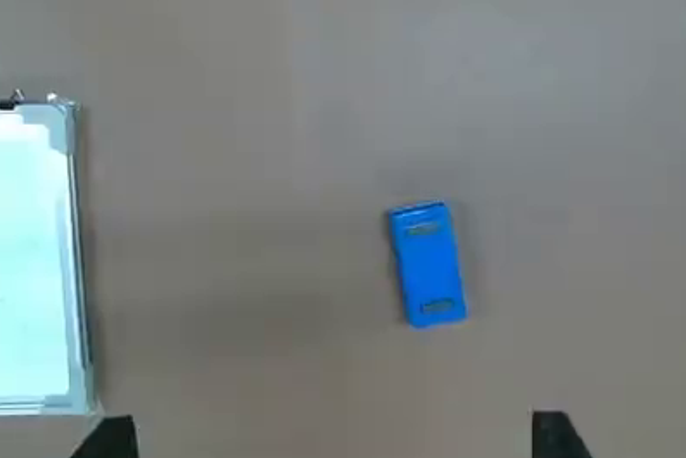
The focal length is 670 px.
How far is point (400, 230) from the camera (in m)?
0.599
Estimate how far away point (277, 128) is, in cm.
62.5
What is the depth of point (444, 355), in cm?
64.4
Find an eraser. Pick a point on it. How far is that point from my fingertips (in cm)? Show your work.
Where the fingertips would meet: pixel (340, 417), depth ≈ 15.6 cm
Eraser: pixel (424, 265), depth ≈ 60.3 cm
Forward = object depth - fingertip depth = 60.3 - 15.6 = 44.7 cm
Right of the fingertips ≈ 5.1 cm
Down from the fingertips ≈ 2.0 cm
Straight-line distance = √(forward² + right² + down²) = √(44.7² + 5.1² + 2.0²) = 45.0 cm
